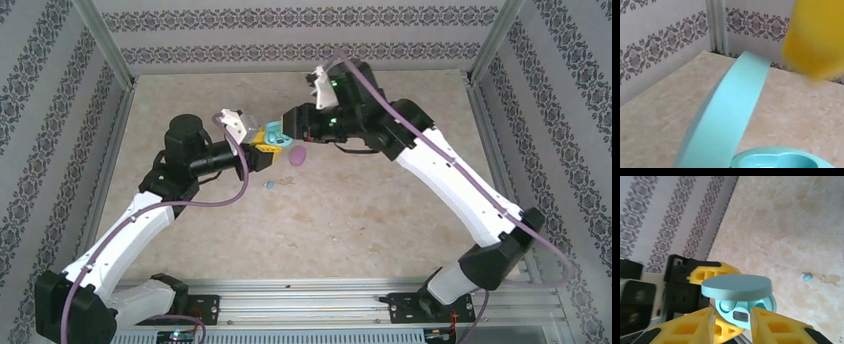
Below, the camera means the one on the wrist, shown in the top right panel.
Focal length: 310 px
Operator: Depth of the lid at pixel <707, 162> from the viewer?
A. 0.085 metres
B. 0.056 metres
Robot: B
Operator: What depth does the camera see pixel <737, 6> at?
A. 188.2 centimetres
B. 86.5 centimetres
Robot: B
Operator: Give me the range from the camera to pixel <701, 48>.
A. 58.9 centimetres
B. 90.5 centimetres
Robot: B
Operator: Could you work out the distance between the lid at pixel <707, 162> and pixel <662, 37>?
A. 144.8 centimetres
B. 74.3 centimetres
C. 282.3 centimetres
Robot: B
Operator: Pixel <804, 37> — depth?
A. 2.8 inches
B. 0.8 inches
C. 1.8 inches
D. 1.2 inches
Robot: A
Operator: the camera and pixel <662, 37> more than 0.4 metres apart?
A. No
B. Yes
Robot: B
